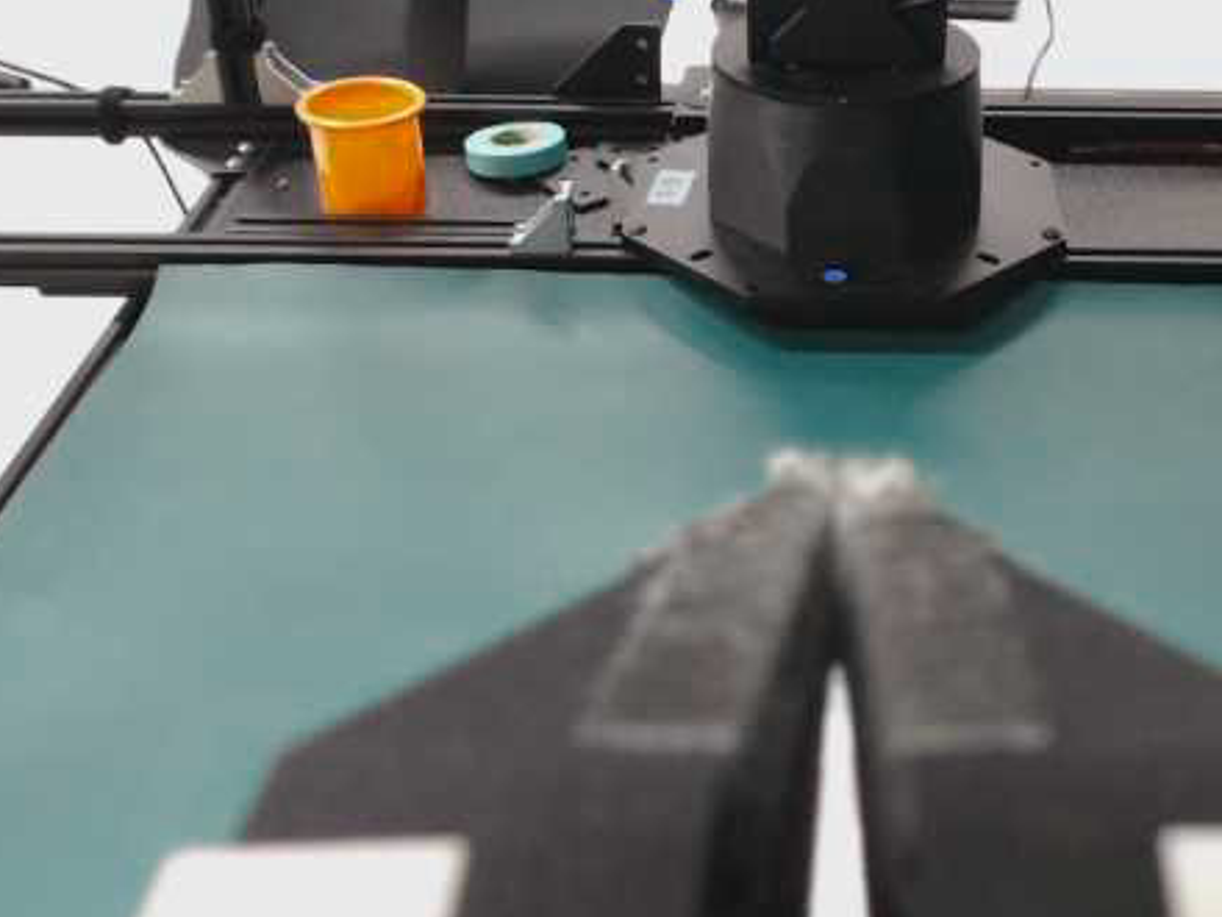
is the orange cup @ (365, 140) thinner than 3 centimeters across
No.
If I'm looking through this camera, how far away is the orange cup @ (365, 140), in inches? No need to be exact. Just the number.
33
